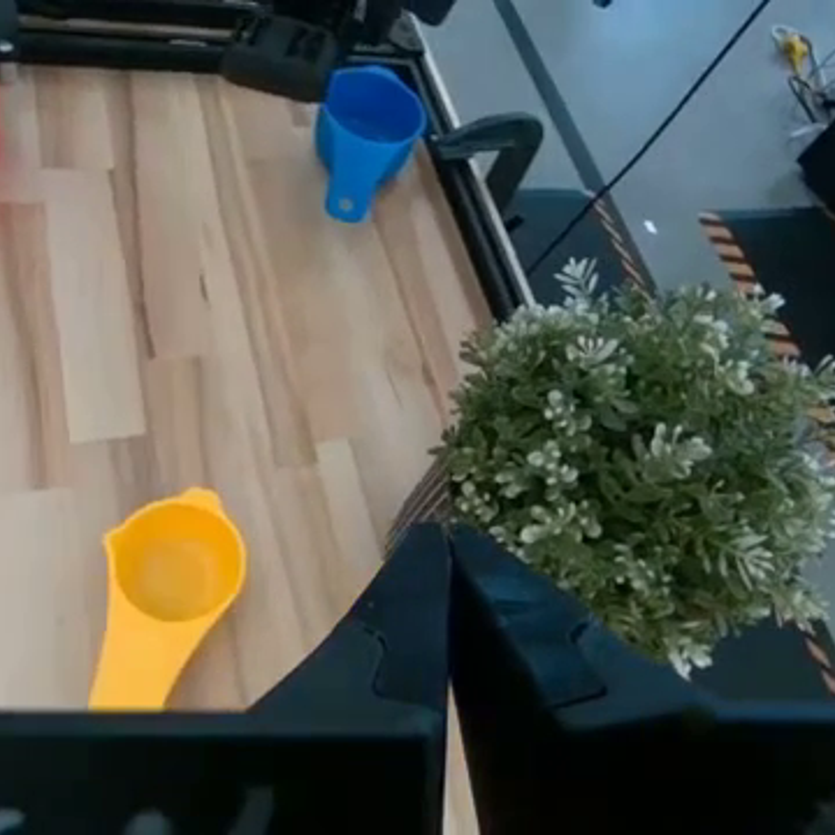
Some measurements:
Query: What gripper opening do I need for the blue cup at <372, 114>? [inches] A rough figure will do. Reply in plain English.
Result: The breadth of the blue cup at <372, 114> is about 3 in.
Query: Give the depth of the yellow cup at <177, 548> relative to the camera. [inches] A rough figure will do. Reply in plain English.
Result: By my estimate, the yellow cup at <177, 548> is 16 in from the camera.
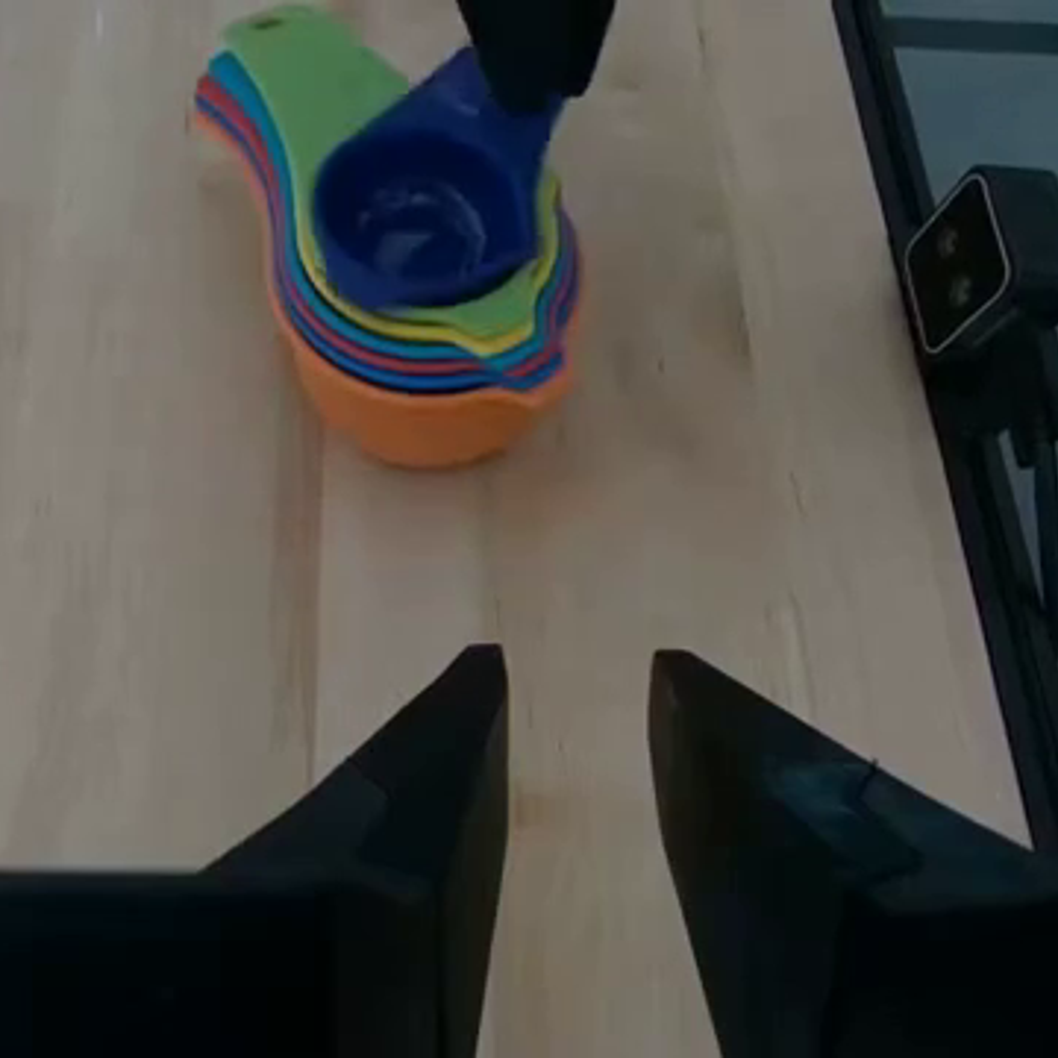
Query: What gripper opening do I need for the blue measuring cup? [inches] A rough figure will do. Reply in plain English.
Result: The breadth of the blue measuring cup is about 2 in.
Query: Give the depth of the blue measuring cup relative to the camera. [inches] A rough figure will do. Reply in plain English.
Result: By my estimate, the blue measuring cup is 10 in from the camera.
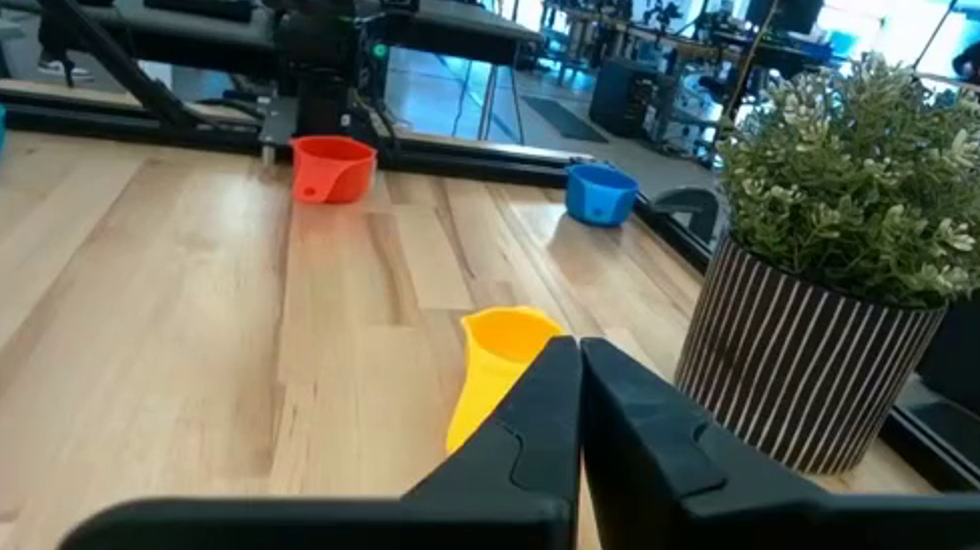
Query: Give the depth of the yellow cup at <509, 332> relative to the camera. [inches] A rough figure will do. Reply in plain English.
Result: By my estimate, the yellow cup at <509, 332> is 17 in from the camera.
